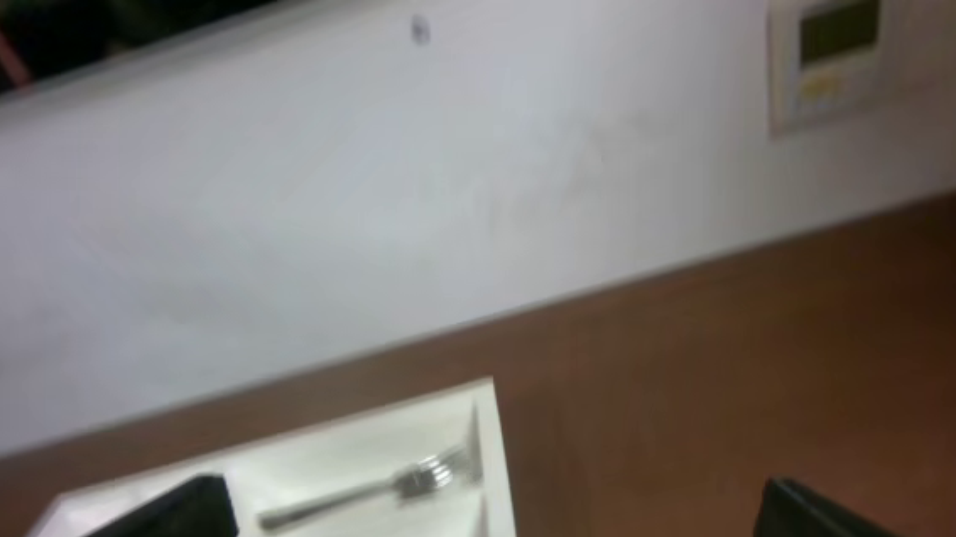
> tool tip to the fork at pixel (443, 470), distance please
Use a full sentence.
The distance from the fingertips to the fork at pixel (443, 470) is 40.6 centimeters.
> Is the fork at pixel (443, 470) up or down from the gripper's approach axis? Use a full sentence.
For pointing at the fork at pixel (443, 470), the required vertical shift in the end effector's frame is down.
